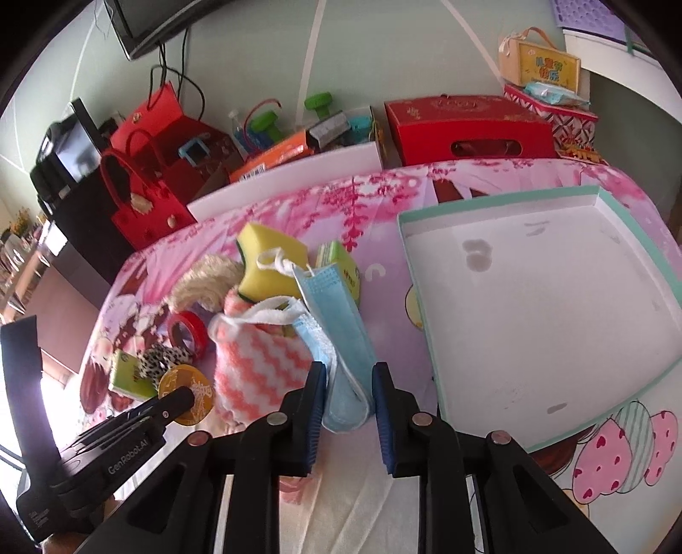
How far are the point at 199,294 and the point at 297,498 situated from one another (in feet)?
0.66

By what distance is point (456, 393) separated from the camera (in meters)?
0.17

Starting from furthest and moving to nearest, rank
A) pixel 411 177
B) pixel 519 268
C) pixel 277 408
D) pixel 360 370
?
pixel 411 177 > pixel 519 268 > pixel 277 408 > pixel 360 370

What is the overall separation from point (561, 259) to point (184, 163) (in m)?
0.70

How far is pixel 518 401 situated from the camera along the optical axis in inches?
5.73

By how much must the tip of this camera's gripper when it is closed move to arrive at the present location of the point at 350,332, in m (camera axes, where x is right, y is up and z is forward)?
(0.001, 0.022, -0.007)

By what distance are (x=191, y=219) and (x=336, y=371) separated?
0.56 meters

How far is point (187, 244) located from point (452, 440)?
50.4cm

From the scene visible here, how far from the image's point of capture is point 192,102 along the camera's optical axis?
0.49 metres

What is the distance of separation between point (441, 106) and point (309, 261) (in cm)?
45.9

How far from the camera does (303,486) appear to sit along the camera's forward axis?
15.4 centimetres

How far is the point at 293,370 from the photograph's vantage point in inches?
6.59

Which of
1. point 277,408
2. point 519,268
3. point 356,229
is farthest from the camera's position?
point 356,229

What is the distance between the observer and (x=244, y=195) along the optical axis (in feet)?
1.46

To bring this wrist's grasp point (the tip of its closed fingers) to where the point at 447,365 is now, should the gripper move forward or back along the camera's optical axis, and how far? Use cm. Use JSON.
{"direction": "forward", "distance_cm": 5.1}

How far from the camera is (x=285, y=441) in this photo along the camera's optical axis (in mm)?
73

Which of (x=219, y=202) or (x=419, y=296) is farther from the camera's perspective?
(x=219, y=202)

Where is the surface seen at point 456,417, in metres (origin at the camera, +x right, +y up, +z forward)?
(0.076, -0.080, 0.156)

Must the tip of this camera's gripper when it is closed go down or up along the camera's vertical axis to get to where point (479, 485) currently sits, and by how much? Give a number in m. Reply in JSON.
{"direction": "down", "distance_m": 0.020}

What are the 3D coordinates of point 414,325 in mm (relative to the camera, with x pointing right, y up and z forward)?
(57, -21, 210)

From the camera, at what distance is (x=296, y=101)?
539 mm

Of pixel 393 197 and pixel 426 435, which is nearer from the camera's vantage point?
pixel 426 435

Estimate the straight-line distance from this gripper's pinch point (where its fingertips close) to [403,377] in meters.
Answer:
0.07

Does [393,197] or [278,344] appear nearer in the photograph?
[278,344]

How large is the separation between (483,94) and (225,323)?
769 mm

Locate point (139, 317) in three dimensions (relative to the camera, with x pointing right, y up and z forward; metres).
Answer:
(-0.342, -0.028, 0.336)

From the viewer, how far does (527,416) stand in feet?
0.45
